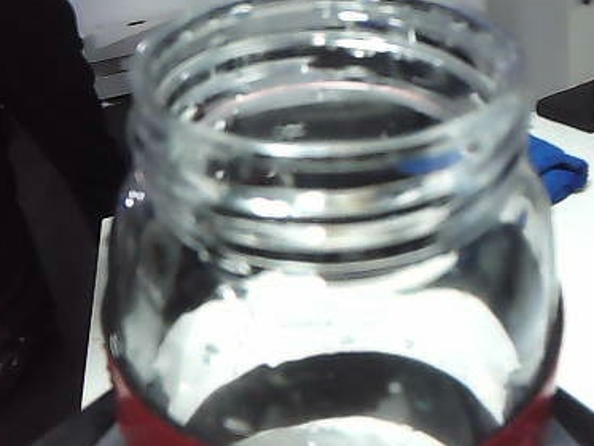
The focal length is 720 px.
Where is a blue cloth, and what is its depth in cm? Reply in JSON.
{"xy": [564, 172], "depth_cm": 54.9}
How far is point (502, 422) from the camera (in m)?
0.08
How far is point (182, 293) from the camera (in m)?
0.08
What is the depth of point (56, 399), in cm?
154.9
